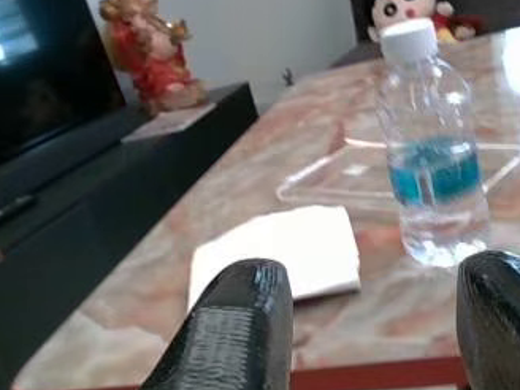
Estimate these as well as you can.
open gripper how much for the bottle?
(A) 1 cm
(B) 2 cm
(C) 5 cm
C
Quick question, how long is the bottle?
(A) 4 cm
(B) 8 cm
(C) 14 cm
C
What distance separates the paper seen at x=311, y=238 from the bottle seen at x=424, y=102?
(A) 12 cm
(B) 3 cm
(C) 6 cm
A
